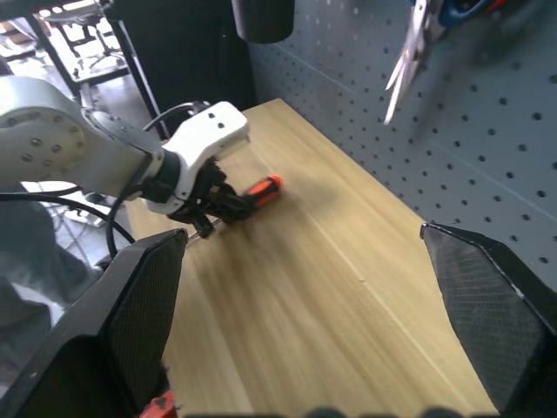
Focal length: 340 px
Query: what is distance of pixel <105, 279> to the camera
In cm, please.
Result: 7.2
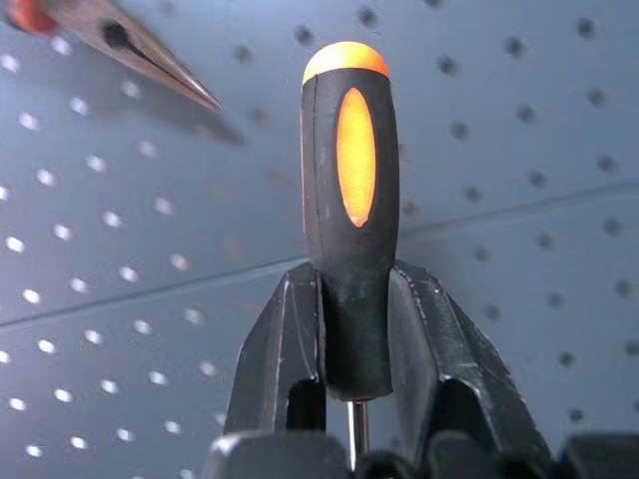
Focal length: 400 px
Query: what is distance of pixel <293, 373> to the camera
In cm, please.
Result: 6.3
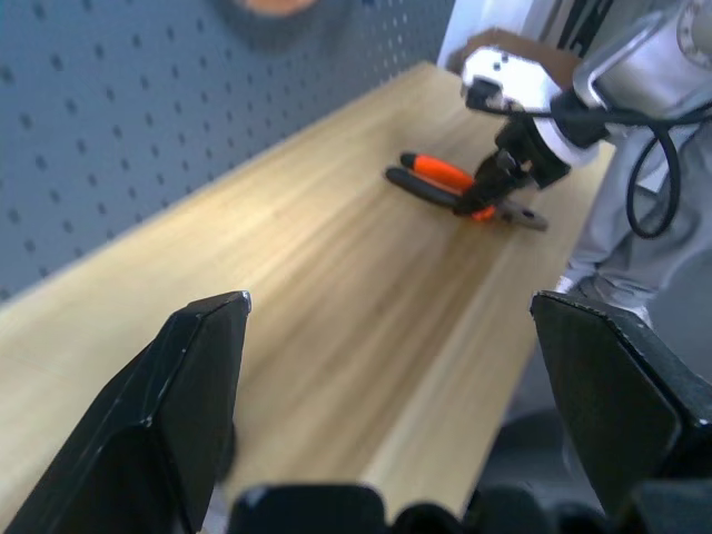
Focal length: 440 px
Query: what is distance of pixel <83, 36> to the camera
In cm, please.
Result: 22.7
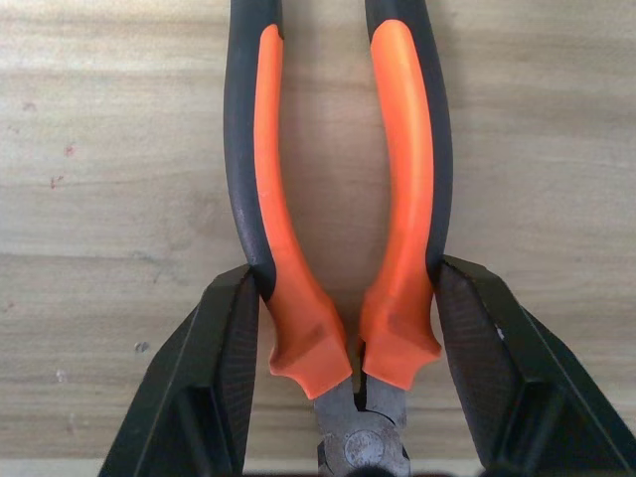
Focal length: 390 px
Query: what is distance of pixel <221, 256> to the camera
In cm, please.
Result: 10.7
